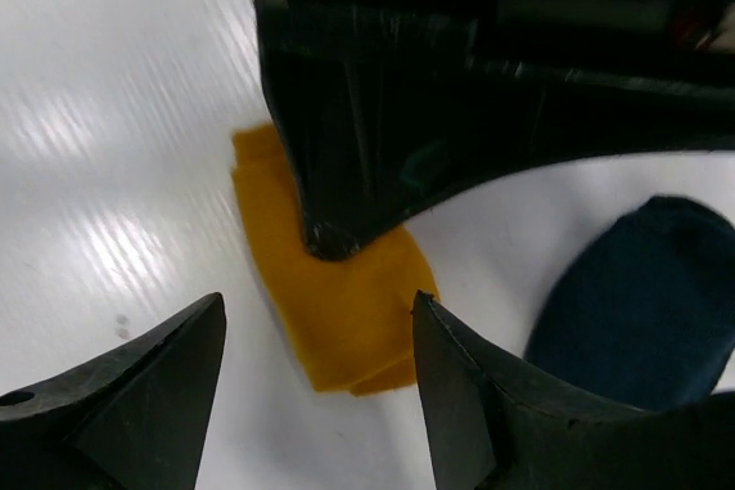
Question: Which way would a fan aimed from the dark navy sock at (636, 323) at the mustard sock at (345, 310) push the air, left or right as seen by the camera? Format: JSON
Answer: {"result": "left"}

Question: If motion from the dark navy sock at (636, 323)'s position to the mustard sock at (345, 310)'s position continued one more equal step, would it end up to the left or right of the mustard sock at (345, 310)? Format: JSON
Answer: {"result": "left"}

